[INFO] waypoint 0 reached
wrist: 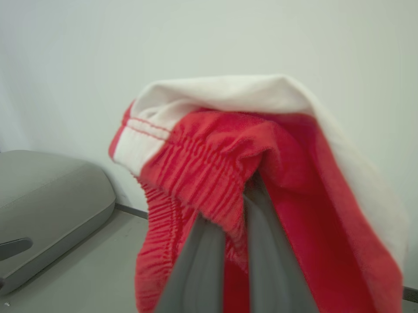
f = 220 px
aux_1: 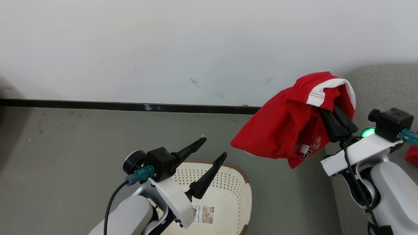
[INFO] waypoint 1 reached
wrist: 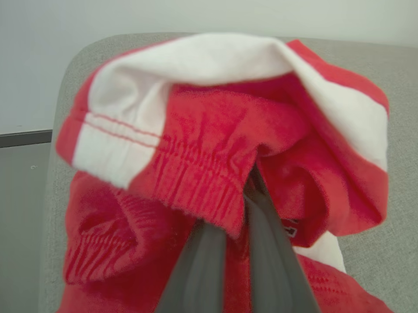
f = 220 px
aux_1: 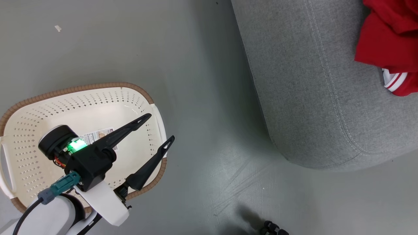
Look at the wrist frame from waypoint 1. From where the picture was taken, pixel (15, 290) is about 380 mm away.
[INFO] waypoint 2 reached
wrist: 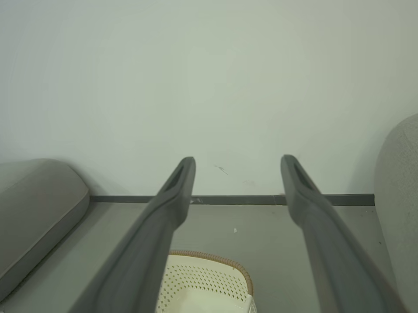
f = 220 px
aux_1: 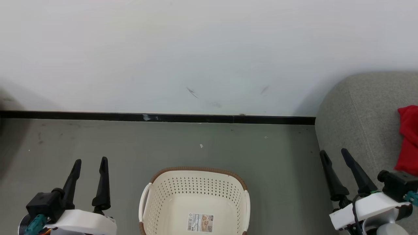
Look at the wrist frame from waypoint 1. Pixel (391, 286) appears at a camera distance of 166 mm.
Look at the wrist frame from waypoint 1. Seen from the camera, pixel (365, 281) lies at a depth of 165 mm.
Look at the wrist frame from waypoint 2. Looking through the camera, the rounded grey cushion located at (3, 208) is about 806 mm away.
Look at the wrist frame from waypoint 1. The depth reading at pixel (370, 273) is 168 mm.
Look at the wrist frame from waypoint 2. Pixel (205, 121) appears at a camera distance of 630 mm.
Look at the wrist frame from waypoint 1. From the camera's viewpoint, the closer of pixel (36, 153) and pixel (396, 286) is pixel (396, 286).
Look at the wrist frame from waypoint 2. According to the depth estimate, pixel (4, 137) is 1155 mm from the camera.
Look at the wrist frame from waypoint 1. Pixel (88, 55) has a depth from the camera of 266 mm.
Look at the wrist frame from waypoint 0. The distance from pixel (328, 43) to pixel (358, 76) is 76 mm.
